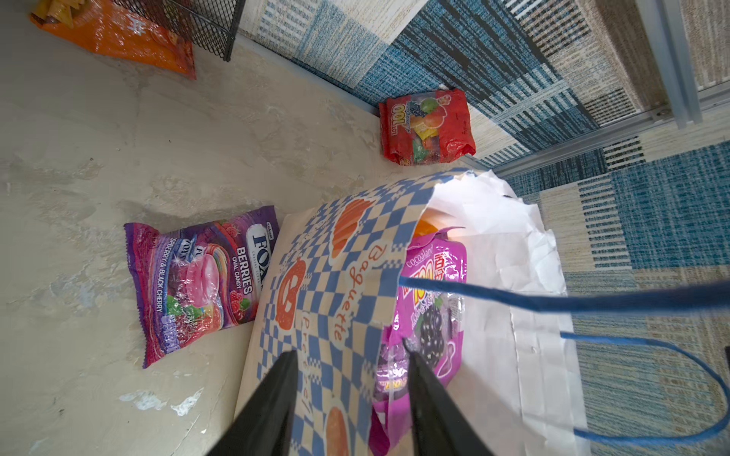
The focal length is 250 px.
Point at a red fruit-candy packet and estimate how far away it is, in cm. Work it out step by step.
Location: (424, 121)
Endpoints: (381, 136), (470, 122)
Apparent size = √((470 − 381)² + (136 − 122)²) = 90 px
Real size ≈ 16.9 cm
Depth = focal length × real size ÷ apparent size = 250 × 16.9 ÷ 90 = 46.9 cm
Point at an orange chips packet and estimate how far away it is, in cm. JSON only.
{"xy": [97, 24], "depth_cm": 27.8}
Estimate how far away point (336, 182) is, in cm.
44.8
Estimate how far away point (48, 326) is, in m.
0.23
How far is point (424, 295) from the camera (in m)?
0.23
